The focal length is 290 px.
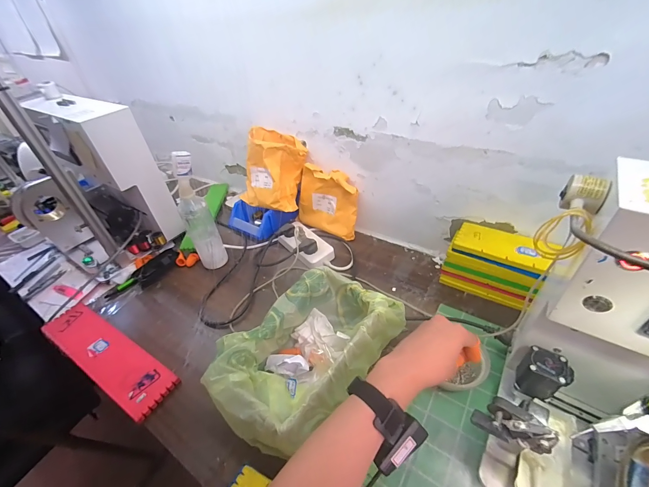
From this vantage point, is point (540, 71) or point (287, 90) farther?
point (287, 90)

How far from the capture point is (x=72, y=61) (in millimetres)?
1090

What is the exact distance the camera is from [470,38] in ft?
1.443

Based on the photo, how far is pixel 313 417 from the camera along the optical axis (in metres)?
0.390

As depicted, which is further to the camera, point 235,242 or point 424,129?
point 235,242

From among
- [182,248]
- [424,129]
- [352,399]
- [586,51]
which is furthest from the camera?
[182,248]

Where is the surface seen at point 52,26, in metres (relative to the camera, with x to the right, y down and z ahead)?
(-0.957, -0.763, 1.035)

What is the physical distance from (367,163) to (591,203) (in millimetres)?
433

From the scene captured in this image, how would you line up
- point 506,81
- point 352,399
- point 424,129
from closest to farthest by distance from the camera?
point 352,399, point 506,81, point 424,129

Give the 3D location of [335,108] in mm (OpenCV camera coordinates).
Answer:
(23, -287, 622)

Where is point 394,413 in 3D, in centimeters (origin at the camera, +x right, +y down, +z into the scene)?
(7.8, 18.8, 32.4)

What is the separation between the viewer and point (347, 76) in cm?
57.1

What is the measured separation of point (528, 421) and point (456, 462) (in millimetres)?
139

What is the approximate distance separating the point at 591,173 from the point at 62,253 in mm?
1154

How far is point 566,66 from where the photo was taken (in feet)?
1.327

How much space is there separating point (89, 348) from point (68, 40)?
1.136 metres

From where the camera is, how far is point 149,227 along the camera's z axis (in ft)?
2.612

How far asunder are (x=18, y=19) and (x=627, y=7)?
5.918 feet

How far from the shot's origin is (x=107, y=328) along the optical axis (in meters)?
0.596

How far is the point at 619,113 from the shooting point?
40.0cm

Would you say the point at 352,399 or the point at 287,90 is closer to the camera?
the point at 352,399

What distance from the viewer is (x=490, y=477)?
36.0 cm

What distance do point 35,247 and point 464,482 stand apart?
1121 mm
